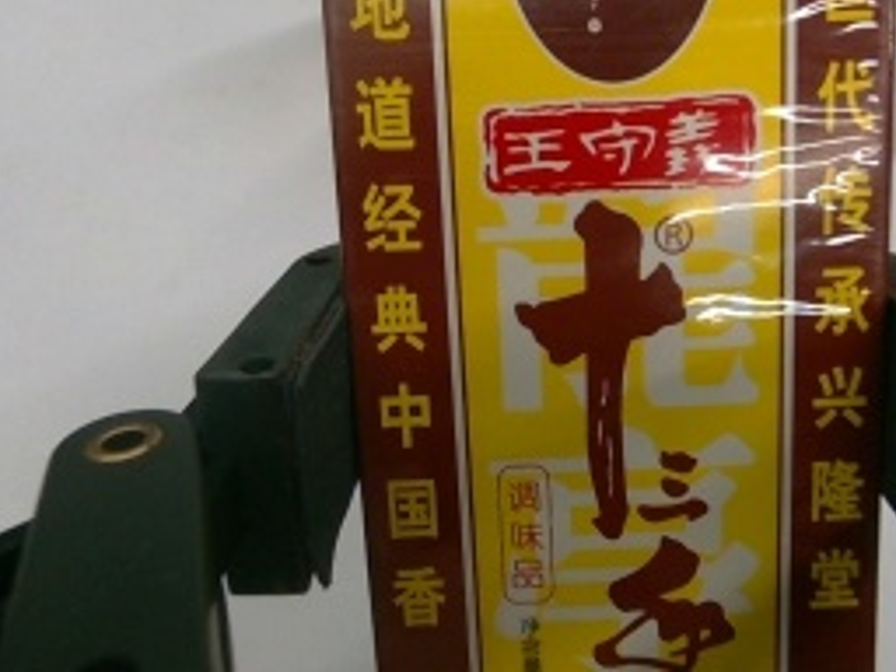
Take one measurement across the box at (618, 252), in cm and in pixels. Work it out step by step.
Real span: about 5.3 cm
Edges: (344, 252), (883, 252)
Span in the image = 883 - 344 = 539 px
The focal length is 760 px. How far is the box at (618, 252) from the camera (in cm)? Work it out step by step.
Depth = focal length * real span / span in the image = 760 * 5.3 / 539 = 7.5 cm
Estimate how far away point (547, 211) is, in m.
0.074
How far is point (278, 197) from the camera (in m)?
0.263
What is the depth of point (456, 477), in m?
0.078
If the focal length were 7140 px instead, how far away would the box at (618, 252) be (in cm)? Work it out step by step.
Depth = focal length * real span / span in the image = 7140 * 5.3 / 539 = 70.2 cm
